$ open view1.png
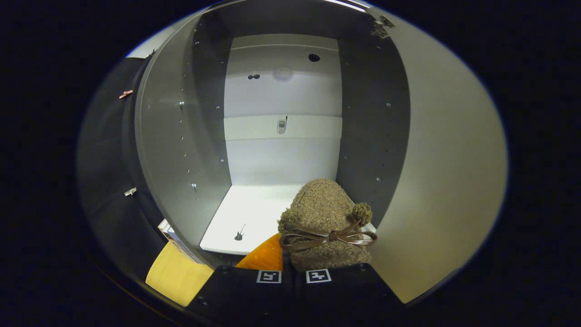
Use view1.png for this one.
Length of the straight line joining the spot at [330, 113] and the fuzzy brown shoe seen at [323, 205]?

13.6 in

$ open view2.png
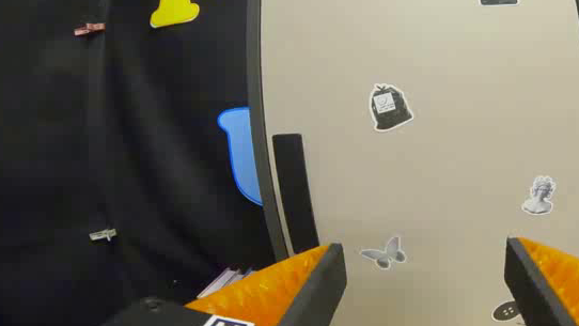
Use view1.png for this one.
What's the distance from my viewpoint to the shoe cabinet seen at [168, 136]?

6.1 in

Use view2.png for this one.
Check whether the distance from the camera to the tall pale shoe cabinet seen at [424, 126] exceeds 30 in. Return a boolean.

False

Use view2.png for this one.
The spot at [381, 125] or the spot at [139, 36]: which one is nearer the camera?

The spot at [381, 125]

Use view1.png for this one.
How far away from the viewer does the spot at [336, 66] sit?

13.3 in

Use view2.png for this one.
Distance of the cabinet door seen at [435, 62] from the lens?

12.8 in

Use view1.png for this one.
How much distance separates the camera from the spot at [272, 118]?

15.1 in

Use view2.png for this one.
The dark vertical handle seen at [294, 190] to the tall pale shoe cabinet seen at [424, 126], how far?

6.5 in

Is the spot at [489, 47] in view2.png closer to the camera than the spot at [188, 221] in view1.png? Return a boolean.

False

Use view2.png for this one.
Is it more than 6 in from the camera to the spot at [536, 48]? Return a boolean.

True

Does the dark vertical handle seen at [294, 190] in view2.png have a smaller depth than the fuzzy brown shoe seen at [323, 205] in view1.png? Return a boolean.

False

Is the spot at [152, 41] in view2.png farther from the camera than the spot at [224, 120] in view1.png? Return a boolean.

True

